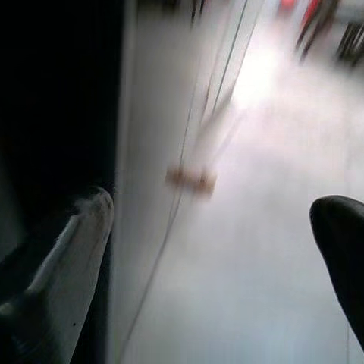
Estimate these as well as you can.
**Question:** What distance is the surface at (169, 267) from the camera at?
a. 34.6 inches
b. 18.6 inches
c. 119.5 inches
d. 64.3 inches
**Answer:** a

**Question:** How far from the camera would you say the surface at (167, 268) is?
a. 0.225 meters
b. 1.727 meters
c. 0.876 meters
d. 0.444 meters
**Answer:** c

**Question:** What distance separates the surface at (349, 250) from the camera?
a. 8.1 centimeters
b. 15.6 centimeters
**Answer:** a

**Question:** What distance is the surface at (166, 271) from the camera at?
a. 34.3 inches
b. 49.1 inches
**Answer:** a

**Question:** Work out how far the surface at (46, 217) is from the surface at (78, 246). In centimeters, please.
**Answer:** 1.1 centimeters

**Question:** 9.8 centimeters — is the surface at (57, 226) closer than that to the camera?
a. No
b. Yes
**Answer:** b

